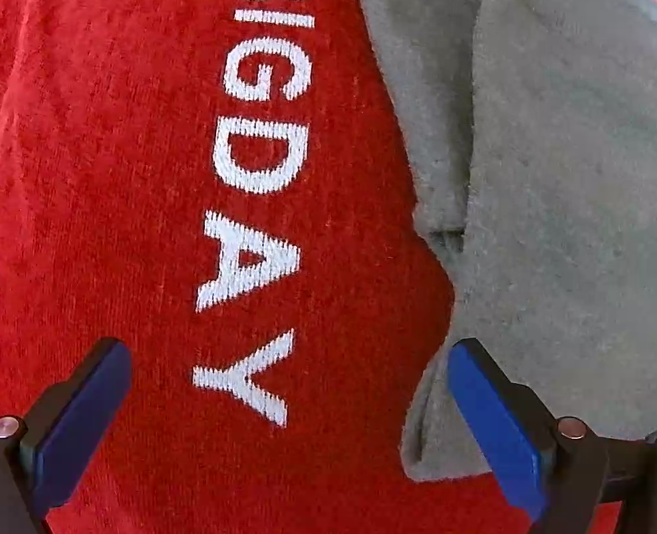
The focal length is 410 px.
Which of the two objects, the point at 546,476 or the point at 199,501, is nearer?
the point at 546,476

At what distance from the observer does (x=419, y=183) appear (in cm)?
14.2

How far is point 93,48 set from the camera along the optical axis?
0.135 metres

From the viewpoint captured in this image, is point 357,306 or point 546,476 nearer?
point 546,476

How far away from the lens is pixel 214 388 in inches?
5.15

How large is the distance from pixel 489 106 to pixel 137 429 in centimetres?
17.7

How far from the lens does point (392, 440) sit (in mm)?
137

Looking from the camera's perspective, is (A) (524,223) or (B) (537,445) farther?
(A) (524,223)

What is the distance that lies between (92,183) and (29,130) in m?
0.044

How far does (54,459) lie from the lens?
0.206ft

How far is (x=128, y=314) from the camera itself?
0.129 m

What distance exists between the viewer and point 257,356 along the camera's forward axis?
0.134 metres

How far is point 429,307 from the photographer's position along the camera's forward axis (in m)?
0.142

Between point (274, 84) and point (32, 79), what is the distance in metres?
0.111

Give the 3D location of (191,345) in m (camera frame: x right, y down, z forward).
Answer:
(-0.045, 0.027, 0.131)

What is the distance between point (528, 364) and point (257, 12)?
0.177 m

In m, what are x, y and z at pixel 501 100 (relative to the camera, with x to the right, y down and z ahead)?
(0.070, -0.063, 0.142)

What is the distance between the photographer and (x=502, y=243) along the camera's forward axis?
14.3 centimetres

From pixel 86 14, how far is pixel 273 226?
134 millimetres

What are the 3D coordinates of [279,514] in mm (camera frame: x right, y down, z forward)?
(-15, 91, 130)

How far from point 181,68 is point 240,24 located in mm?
30
